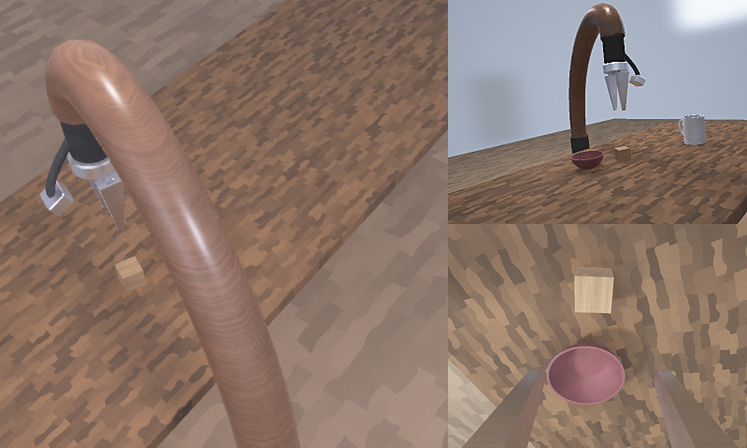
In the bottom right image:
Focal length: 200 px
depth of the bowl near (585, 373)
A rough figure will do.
302 mm.
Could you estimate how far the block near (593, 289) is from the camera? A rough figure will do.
Around 199 mm.
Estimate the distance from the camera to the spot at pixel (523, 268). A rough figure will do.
Roughly 224 mm.
